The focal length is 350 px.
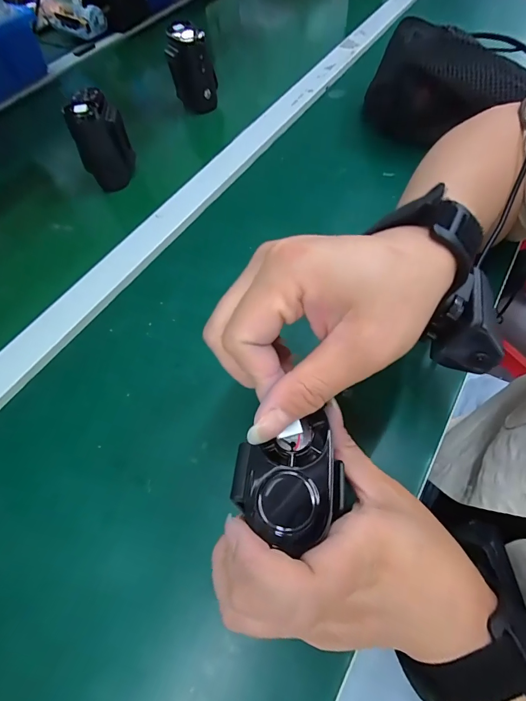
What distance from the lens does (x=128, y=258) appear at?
35.7 cm

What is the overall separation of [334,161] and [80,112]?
27.9 centimetres

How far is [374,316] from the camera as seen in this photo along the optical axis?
0.458 ft

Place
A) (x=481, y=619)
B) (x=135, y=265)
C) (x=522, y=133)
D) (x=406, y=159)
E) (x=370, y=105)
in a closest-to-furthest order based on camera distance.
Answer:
(x=481, y=619) < (x=522, y=133) < (x=135, y=265) < (x=406, y=159) < (x=370, y=105)

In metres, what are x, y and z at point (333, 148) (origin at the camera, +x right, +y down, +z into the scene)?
(0.086, -0.249, 0.432)

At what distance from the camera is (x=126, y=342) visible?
299 millimetres

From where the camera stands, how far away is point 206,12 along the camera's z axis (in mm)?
766

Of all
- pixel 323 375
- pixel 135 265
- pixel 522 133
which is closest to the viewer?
pixel 323 375

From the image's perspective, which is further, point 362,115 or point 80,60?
point 80,60

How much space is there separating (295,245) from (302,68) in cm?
120.8

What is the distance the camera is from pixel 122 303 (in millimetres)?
327

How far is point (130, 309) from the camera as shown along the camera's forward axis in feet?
1.055

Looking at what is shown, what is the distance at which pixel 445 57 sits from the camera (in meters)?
0.373

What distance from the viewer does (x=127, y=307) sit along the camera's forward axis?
12.75 inches

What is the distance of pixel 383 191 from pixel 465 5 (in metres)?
0.629

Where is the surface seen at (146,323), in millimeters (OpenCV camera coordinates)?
(-103, -24, 309)

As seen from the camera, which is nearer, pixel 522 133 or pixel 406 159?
pixel 522 133

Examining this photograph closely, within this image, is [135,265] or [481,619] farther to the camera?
[135,265]

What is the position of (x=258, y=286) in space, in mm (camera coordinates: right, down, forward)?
(-2, -26, 143)

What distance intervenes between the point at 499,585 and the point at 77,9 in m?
1.022

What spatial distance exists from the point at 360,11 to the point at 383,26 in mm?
239

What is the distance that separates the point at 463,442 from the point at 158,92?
3.114ft

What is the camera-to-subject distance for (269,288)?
0.459 feet
